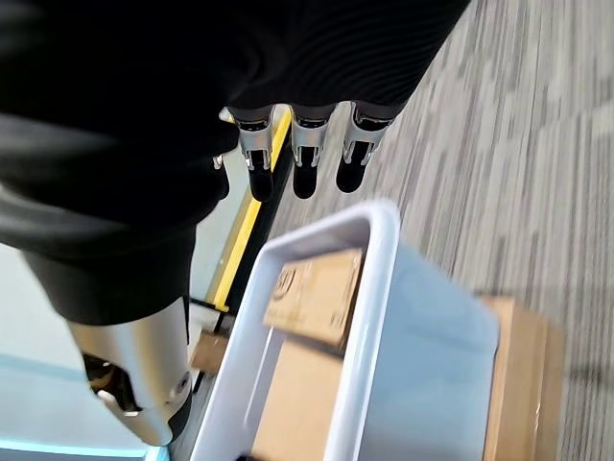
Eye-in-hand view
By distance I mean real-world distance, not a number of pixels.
measured distance the point at (301, 24) to the point at (329, 16)	7 mm
depth of the point at (301, 24)	67 mm
measured distance the point at (406, 272) to the point at (370, 339)	109 mm
